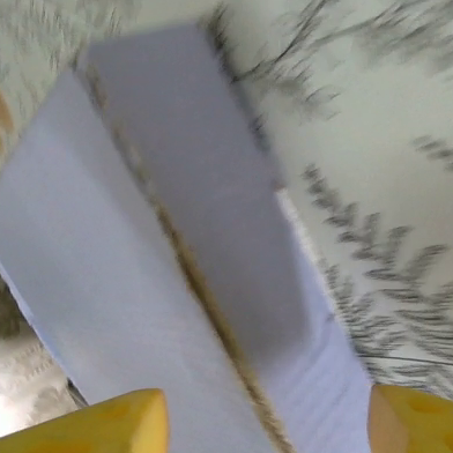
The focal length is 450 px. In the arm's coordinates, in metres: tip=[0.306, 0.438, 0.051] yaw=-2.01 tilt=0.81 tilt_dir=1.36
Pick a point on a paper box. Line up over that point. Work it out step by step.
Paper box: pixel (135, 229)
Going straight down, the gripper lands at: (364, 324)
Error right in the picture: about -0.038 m
Error up in the picture: about 0.029 m
Picture right, in the arm's axes = (cos(yaw), sin(yaw)) = (cos(-2.01), sin(-2.01)) = (-0.425, -0.905)
Picture up, in the arm's axes = (-sin(yaw), cos(yaw)) = (0.905, -0.425)
Move = error right * picture right + error up * picture up = -0.038 * (-0.425, -0.905) + 0.029 * (0.905, -0.425) = (0.042, 0.022) m
Target = tip + move = (0.306, 0.438) + (0.042, 0.022) = (0.348, 0.460) m
Distance to move = sqrt(0.042^2 + 0.022^2) = 0.047 m
Already lined up (within 0.02 m)? 0.047 >= 0.02, so no
